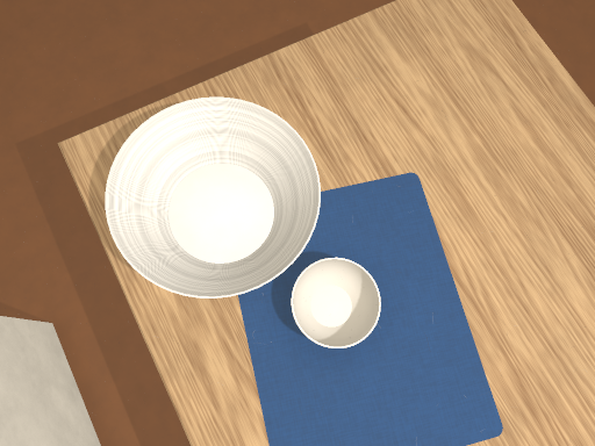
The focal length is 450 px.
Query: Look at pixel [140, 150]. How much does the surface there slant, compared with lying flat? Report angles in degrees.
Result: 58
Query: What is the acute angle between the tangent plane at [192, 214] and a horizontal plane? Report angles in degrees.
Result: 0
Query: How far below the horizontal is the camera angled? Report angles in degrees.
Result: 74
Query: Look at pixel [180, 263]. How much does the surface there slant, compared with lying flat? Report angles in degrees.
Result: 56
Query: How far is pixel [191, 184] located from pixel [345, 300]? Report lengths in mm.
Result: 203
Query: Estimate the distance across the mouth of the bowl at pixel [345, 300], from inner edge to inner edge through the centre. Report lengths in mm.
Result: 81
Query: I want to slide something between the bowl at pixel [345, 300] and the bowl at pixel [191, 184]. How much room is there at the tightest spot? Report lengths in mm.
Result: 23
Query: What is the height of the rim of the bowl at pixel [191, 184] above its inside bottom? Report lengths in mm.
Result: 63
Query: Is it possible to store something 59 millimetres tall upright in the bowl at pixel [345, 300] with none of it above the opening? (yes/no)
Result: No.
